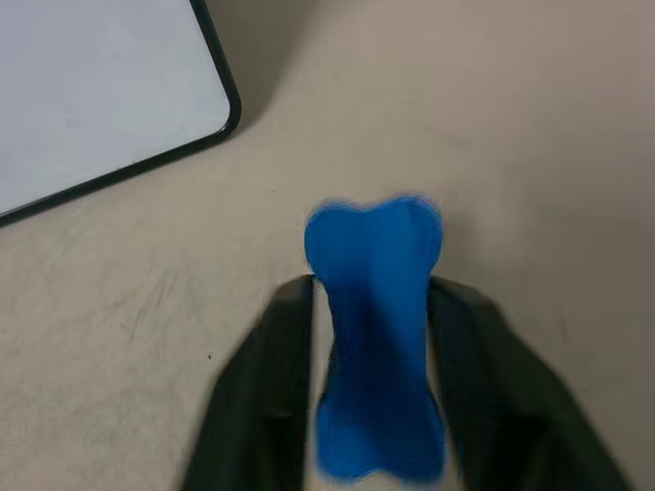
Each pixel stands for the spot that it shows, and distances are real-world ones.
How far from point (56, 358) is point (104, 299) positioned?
0.082 ft

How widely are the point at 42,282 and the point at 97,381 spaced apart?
44mm

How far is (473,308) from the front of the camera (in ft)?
0.251

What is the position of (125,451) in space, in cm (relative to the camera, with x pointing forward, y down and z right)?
(12.9, 6.7, -6.4)

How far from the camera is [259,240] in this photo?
151 mm

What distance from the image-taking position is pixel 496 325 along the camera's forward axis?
7.3 centimetres

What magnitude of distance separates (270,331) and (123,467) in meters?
0.095

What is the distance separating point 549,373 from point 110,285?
0.142 m

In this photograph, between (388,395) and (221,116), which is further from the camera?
(221,116)

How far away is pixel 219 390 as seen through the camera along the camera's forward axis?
0.217 feet

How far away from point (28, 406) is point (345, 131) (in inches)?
5.95

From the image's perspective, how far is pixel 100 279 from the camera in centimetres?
14.9

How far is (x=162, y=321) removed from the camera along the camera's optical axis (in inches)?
5.62

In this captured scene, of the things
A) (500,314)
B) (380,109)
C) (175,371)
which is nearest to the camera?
(500,314)

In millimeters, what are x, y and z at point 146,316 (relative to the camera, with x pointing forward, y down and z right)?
(144, 26, -63)

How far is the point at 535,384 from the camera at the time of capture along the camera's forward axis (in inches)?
2.53

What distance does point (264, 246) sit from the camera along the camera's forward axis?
15.1 centimetres

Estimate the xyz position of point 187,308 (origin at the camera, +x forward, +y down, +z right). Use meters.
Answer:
(0.144, 0.023, -0.048)

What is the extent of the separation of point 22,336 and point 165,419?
0.203ft

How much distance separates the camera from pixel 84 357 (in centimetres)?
13.9

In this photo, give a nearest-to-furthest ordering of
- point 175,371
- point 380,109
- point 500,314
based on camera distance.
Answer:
point 500,314
point 175,371
point 380,109

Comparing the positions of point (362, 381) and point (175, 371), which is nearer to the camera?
point (362, 381)

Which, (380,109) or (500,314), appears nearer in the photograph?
(500,314)
